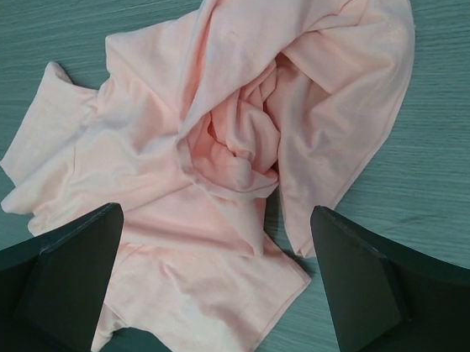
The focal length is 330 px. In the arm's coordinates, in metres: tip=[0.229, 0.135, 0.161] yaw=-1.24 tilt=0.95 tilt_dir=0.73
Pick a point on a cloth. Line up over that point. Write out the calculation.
Cloth: at (287, 70)
Spot straight below the gripper: (289, 191)
Gap right in the picture ≈ -0.005 m
Gap up in the picture ≈ 0.095 m
Picture right, in the arm's axes = (cos(yaw), sin(yaw)) = (cos(-1.24), sin(-1.24)) = (0.325, -0.946)
Picture up, in the arm's axes = (-sin(yaw), cos(yaw)) = (0.946, 0.325)
Move = gap right × picture right + gap up × picture up = -0.005 × (0.325, -0.946) + 0.095 × (0.946, 0.325) = (0.088, 0.036) m
Target = tip + move = (0.229, 0.135) + (0.088, 0.036) = (0.317, 0.171) m
Distance to move = √(0.088² + 0.036²) = 0.095 m
Lined up to begin with (within 0.02 m)? 0.095 ≥ 0.02, so no
